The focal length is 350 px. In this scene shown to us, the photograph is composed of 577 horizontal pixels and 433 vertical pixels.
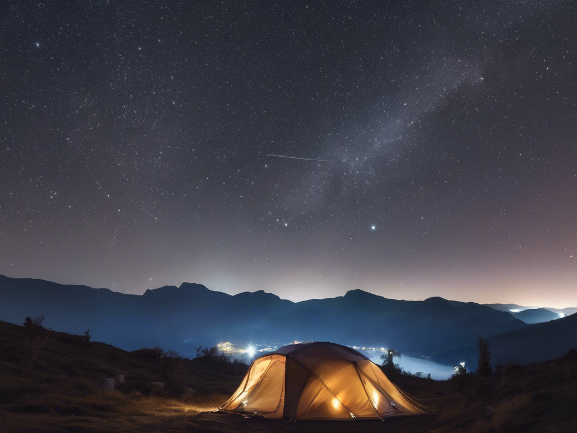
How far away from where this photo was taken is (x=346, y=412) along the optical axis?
1156 cm

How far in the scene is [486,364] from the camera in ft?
71.9

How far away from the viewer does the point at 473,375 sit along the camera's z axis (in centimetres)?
2084

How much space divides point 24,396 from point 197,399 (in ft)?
23.9

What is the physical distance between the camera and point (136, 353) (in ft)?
85.2

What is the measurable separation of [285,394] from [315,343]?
2363mm

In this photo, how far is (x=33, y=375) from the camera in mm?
13078

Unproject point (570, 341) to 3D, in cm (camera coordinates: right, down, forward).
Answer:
(5115, 2281, 6124)

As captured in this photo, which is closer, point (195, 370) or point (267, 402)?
point (267, 402)

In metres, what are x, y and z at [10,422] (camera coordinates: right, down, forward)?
(-5.87, 4.37, 7.51)

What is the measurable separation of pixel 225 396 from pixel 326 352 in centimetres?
733

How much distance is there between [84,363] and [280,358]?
11401mm

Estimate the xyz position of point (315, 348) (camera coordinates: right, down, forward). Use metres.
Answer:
(1.07, 5.17, 13.51)

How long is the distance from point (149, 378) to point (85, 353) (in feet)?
16.2

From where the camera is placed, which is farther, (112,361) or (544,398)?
(112,361)

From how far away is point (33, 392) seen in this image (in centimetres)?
1100

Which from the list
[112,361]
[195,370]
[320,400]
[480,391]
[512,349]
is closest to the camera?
[320,400]

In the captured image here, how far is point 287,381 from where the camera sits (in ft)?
40.5

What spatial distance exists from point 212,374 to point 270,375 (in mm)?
14742

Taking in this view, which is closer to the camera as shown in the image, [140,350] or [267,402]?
[267,402]

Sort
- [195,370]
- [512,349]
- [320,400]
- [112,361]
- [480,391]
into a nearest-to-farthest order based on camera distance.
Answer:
[320,400], [480,391], [112,361], [195,370], [512,349]

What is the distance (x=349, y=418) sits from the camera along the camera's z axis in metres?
11.4

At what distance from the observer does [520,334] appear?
233ft
